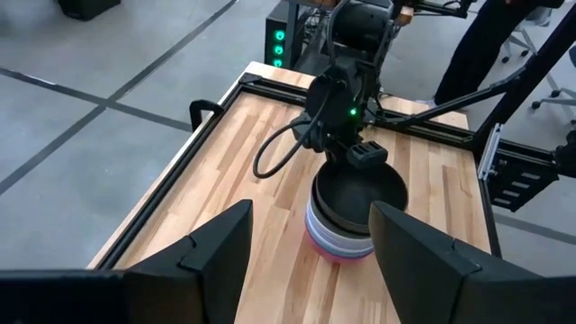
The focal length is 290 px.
the black bowl at [360, 193] offset from the fingertips along pointing direction (centimeters): 33.3
the black bowl at [360, 193] left-right relation to gripper: right
